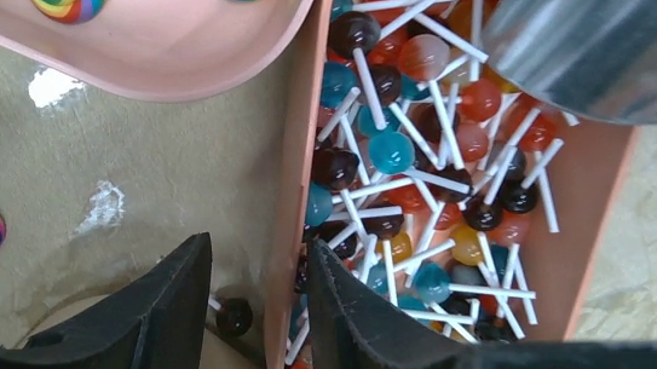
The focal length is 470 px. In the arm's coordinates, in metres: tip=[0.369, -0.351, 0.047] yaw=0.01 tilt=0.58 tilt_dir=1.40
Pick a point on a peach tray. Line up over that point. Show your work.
Peach tray: at (588, 168)
Spot straight below the gripper: (251, 215)
Offset right in the picture ~ 0.107 m
Offset up in the picture ~ 0.023 m
Picture right, in the arm's axes = (cos(yaw), sin(yaw)) = (cos(0.01), sin(0.01)) = (1.000, 0.010)
Picture up, in the arm's axes = (-sin(yaw), cos(yaw)) = (-0.010, 1.000)
Move = offset right * picture right + offset up * picture up = 0.107 * (1.000, 0.010) + 0.023 * (-0.010, 1.000) = (0.107, 0.024) m
Target = tip + move = (0.369, -0.351) + (0.107, 0.024) = (0.476, -0.327) m
Length of the move = sqrt(0.107**2 + 0.024**2) = 0.110 m
Lined up to begin with (within 0.02 m)? 0.110 >= 0.02, so no
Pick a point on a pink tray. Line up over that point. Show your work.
Pink tray: at (169, 39)
Spot straight below the gripper: (251, 215)
Offset right in the picture ~ -0.025 m
Offset up in the picture ~ 0.062 m
Picture right, in the arm's axes = (cos(yaw), sin(yaw)) = (cos(0.01), sin(0.01)) = (1.000, 0.010)
Picture up, in the arm's axes = (-sin(yaw), cos(yaw)) = (-0.010, 1.000)
Move = offset right * picture right + offset up * picture up = -0.025 * (1.000, 0.010) + 0.062 * (-0.010, 1.000) = (-0.026, 0.062) m
Target = tip + move = (0.369, -0.351) + (-0.026, 0.062) = (0.343, -0.289) m
Length of the move = sqrt((-0.026)**2 + 0.062**2) = 0.067 m
Lined up to begin with (within 0.02 m)? 0.067 >= 0.02, so no
